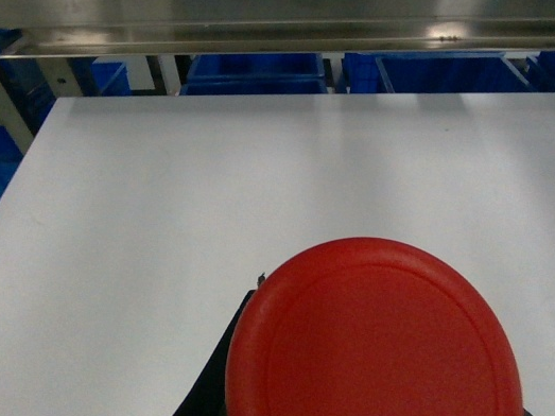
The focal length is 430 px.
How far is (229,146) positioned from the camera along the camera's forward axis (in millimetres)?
491

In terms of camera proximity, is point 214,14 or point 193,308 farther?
point 214,14

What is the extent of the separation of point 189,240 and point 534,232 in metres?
0.323

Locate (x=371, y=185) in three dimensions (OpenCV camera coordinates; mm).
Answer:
(97, -23, 442)

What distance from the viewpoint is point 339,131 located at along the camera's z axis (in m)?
0.499

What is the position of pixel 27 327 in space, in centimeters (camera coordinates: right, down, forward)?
(-20.7, 9.9, 35.8)

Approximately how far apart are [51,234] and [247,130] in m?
0.236

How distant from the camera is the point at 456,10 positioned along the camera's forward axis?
40.0cm

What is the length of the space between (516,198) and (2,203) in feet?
1.722

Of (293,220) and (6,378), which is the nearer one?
(6,378)

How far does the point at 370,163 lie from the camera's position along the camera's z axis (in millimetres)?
462

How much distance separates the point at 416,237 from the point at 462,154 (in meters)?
0.133

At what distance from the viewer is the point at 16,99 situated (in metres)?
0.655

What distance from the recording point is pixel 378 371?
2.41 inches

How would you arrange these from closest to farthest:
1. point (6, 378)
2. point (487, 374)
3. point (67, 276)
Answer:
point (487, 374)
point (6, 378)
point (67, 276)

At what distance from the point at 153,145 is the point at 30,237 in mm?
161

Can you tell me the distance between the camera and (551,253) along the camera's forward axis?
38.0 cm

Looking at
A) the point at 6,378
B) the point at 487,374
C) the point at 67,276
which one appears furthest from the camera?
the point at 67,276

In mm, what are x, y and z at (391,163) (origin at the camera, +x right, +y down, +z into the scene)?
(122, -47, 461)

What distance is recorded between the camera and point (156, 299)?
368 millimetres

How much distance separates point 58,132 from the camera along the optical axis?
1.724ft

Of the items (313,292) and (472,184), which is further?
(472,184)

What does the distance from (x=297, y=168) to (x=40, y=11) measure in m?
0.306
